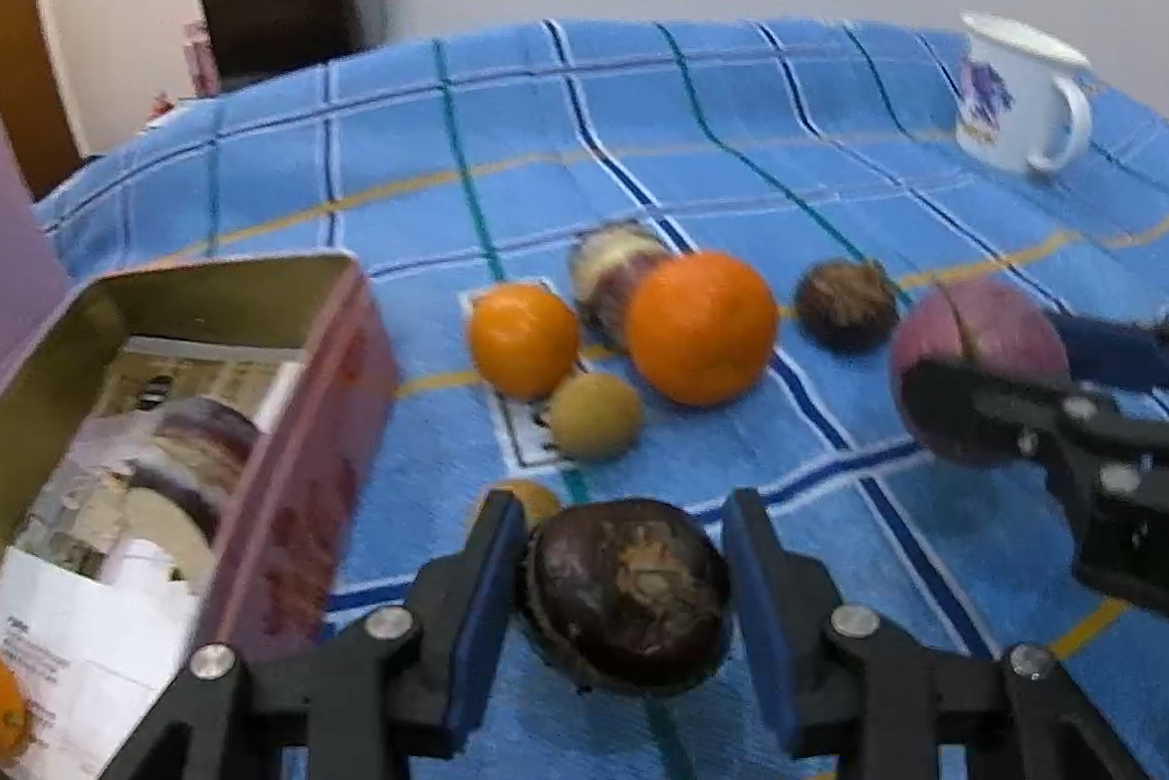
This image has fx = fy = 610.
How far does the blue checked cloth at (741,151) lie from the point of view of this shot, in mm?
344
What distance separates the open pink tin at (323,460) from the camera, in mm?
148
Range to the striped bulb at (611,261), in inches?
8.0
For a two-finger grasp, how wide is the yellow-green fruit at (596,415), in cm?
2.8
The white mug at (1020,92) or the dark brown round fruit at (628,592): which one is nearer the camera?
dark brown round fruit
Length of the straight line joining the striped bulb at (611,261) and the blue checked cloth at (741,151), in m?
0.181
